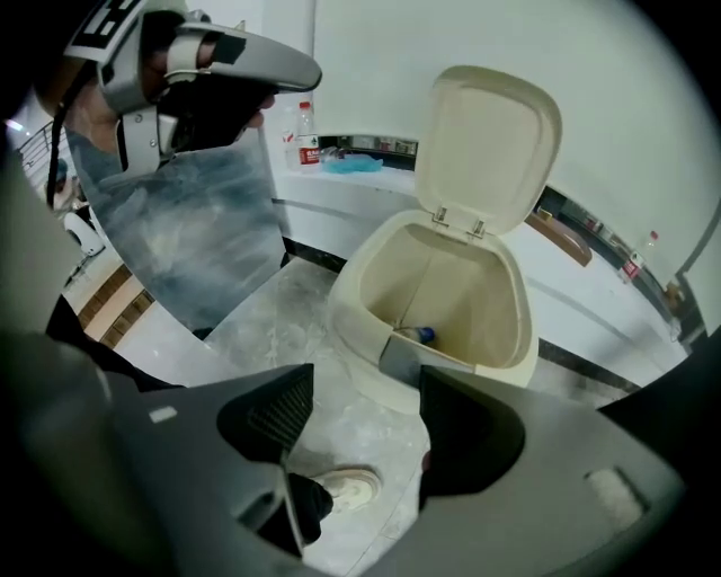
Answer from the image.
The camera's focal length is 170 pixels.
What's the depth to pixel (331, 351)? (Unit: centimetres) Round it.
It's roughly 52 cm from the lens.
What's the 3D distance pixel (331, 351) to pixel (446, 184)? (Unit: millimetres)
526 mm or so.
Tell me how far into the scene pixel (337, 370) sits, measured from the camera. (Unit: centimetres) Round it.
Approximately 48 cm.
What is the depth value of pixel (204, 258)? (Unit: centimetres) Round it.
Around 43 cm.
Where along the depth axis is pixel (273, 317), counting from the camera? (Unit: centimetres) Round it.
Maybe 60 cm.
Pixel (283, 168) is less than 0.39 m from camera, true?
No.
